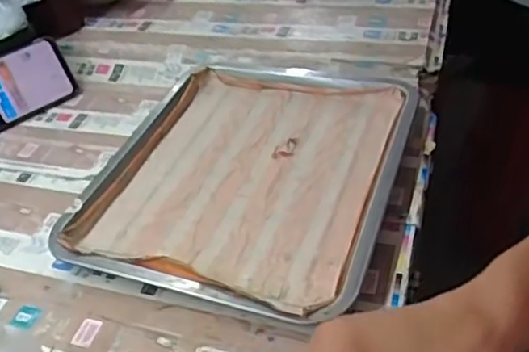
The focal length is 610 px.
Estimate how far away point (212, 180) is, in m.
0.554
